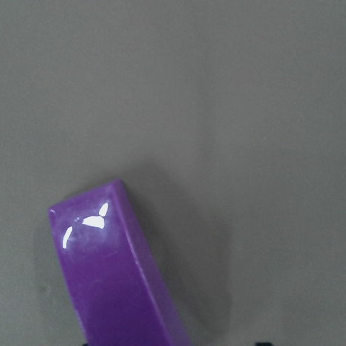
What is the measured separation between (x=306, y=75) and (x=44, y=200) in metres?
0.138

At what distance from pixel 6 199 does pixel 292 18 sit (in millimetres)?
160

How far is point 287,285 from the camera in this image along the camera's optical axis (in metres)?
0.168

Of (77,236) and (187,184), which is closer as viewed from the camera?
(77,236)

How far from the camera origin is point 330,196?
16.5 cm

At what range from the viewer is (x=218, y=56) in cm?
15.7

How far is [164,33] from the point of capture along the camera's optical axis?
15.5 cm

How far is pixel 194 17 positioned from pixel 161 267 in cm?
11.9

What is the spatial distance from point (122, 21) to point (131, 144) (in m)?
0.057

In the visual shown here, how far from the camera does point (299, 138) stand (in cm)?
16.2

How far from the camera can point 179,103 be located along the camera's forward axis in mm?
158

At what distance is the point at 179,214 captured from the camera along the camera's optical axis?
16.3 cm

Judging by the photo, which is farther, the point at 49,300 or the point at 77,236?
the point at 49,300

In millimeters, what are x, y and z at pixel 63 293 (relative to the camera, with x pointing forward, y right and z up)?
(165, -55, -60)

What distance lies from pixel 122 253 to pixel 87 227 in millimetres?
18

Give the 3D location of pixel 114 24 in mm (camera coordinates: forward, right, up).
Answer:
(154, -27, 69)

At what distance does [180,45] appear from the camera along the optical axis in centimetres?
15.6

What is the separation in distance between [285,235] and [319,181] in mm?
31

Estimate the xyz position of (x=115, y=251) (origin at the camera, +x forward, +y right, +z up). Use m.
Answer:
(0.132, -0.023, -0.031)

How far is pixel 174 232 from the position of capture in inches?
6.45
